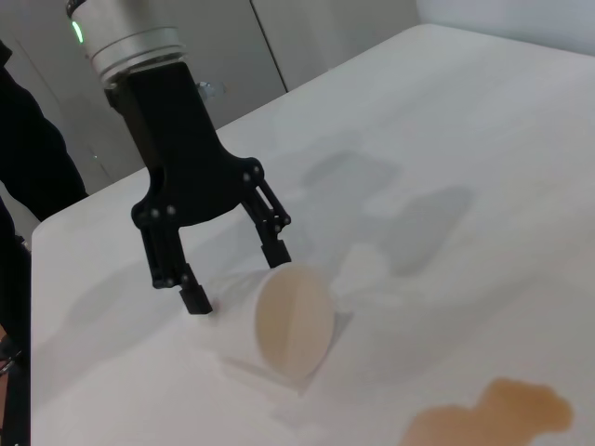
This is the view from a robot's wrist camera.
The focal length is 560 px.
Query: Distance of the surface at x=354, y=31 relative to the surface at x=46, y=344? Answer in a sentence.
Result: Measured point to point, the surface at x=46, y=344 and the surface at x=354, y=31 are 1.038 m apart.
Query: The surface at x=345, y=76 and the surface at x=345, y=287: which one is nearer to the camera? Answer in a sentence.
Result: Measured from the camera, the closer of the surface at x=345, y=76 and the surface at x=345, y=287 is the surface at x=345, y=287.
Query: Does the surface at x=298, y=163 sit beyond the 1.2 m mark from the camera? (Y/N)
Result: N.
Query: Could you estimate how far the surface at x=468, y=87 is from the camera? Answer in a sentence.
Result: Measured from the camera, the surface at x=468, y=87 is 0.613 m away.
Query: depth check: the surface at x=191, y=37 vs the surface at x=46, y=344, which is farther
Answer in a sentence.
Result: Of the surface at x=191, y=37 and the surface at x=46, y=344, the camera is farther from the surface at x=191, y=37.
